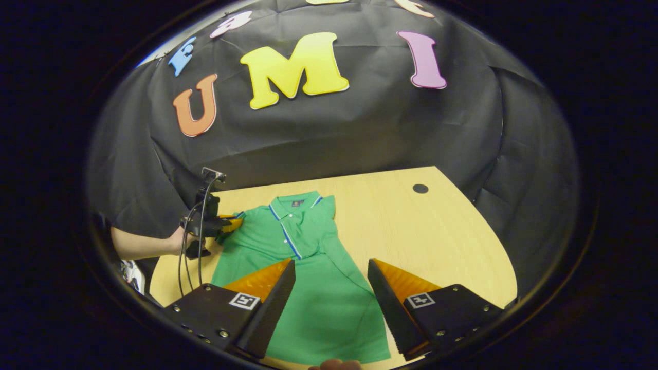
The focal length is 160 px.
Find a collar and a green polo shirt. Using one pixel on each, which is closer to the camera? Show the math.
Collar: pixel (281, 208), depth ≈ 50.5 cm
Green polo shirt: pixel (263, 244), depth ≈ 36.2 cm
Comparison: 36.2 < 50.5
Closer: green polo shirt
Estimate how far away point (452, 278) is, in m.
0.210
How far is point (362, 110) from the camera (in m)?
0.466
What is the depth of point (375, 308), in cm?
20.6
